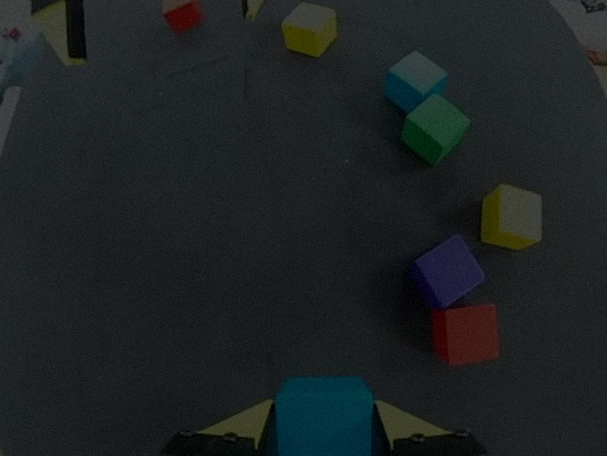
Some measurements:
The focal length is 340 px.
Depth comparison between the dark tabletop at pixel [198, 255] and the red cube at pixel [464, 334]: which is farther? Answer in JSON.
{"estimate": "dark tabletop"}

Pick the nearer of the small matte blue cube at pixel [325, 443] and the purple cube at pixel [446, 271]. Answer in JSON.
{"estimate": "small matte blue cube"}

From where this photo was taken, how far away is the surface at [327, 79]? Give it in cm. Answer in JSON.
{"estimate_cm": 24.0}

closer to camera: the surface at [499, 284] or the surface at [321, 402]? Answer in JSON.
{"estimate": "surface at [321, 402]"}

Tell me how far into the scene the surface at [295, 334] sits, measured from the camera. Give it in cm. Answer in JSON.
{"estimate_cm": 19.5}

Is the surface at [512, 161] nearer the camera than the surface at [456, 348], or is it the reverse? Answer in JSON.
{"estimate": "surface at [456, 348]"}

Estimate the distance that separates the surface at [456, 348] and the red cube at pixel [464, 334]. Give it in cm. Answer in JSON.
{"estimate_cm": 0.9}

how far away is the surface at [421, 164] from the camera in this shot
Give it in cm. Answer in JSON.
{"estimate_cm": 21.3}

